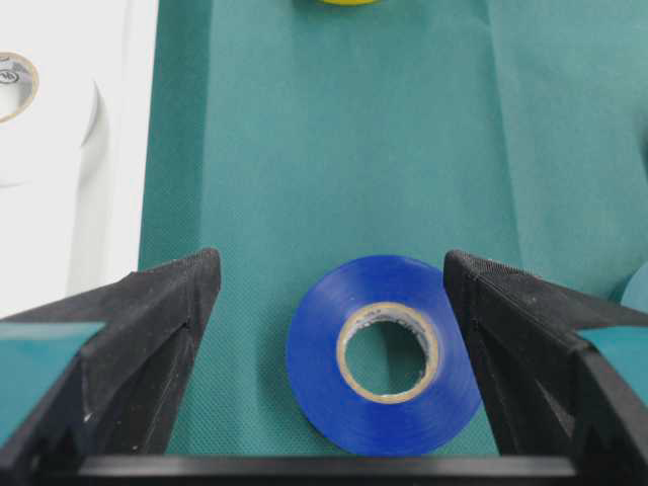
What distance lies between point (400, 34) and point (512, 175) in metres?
0.09

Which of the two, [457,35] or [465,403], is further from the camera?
[457,35]

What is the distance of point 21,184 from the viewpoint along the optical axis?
0.28 metres

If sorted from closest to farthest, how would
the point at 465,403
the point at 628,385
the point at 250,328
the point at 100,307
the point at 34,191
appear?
the point at 628,385 → the point at 100,307 → the point at 465,403 → the point at 250,328 → the point at 34,191

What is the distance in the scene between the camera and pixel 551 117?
28.9cm

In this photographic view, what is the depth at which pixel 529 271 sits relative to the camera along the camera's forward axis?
26.3 centimetres

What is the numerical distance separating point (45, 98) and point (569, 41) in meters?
0.24

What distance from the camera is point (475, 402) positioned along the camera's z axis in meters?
0.23

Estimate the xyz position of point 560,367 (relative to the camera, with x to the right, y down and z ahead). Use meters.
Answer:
(0.038, 0.020, 0.099)

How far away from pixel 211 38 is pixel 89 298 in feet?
0.71

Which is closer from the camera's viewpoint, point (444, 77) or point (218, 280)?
point (218, 280)

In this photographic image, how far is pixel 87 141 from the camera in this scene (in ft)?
0.94

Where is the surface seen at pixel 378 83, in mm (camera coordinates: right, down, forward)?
(30, -72, 298)

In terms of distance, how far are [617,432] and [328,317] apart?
15.7 cm

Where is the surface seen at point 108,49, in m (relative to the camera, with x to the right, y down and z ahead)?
(-0.097, -0.090, 0.305)

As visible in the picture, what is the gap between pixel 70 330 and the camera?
103mm

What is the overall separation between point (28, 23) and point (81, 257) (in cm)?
12.9

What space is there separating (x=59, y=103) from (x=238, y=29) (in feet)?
0.30

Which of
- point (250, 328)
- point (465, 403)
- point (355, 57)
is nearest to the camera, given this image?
point (465, 403)

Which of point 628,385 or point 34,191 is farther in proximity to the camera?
point 34,191

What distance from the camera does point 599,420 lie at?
0.09m

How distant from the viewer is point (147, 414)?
12.9 cm

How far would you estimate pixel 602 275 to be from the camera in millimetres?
261
